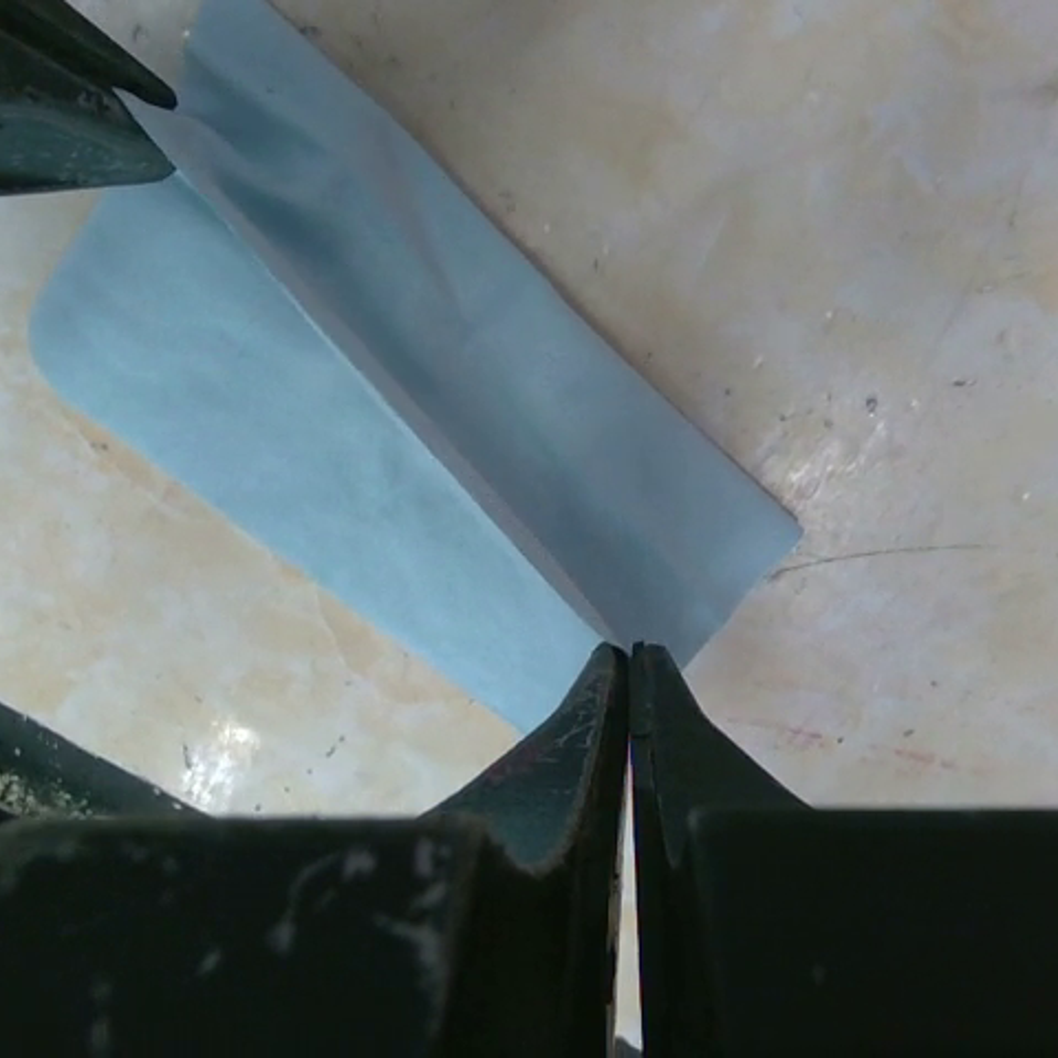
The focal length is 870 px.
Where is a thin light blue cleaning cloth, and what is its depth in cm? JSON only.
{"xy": [296, 320], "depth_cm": 15.8}
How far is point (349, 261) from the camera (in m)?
0.153
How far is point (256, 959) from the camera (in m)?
0.030
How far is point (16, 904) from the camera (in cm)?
3.2
